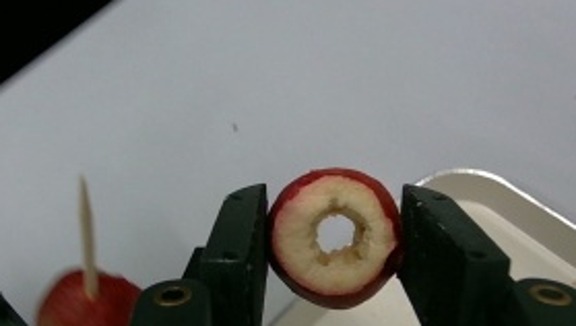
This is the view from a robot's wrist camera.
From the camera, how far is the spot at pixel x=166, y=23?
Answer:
0.351 m
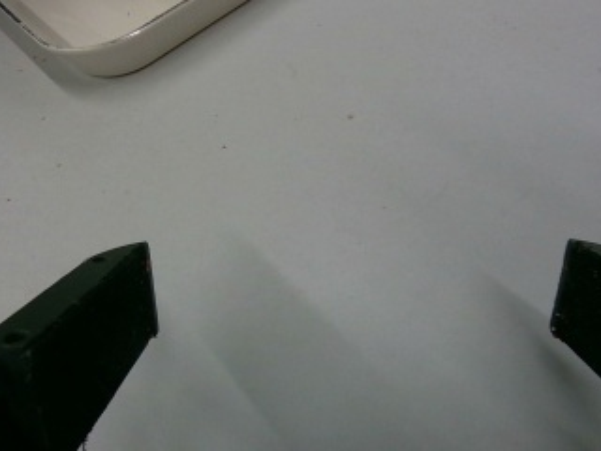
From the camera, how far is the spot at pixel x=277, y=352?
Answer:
0.109 m
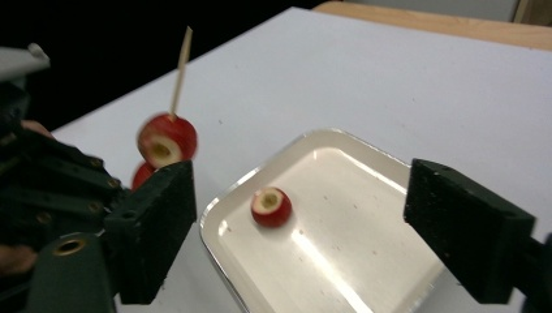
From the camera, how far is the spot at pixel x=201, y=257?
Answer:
0.219 m
